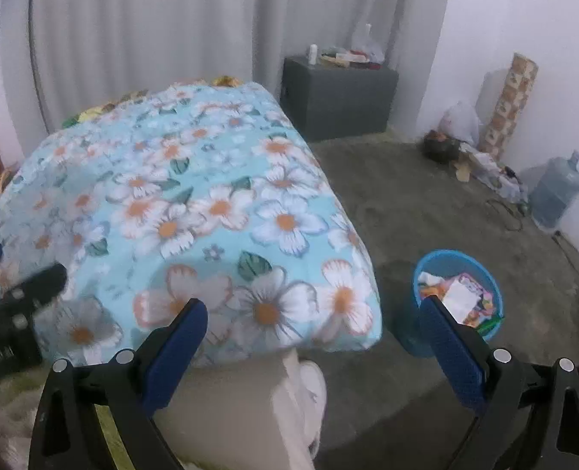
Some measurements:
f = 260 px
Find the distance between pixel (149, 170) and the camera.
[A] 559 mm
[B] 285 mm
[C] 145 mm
[B] 285 mm
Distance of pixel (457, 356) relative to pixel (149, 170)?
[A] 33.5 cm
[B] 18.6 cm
[A] 33.5 cm
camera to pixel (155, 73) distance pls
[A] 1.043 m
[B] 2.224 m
[A] 1.043 m
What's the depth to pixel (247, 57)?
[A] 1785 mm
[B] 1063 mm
[B] 1063 mm
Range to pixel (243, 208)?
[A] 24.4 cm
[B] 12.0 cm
[A] 24.4 cm
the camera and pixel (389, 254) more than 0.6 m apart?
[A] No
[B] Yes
[B] Yes
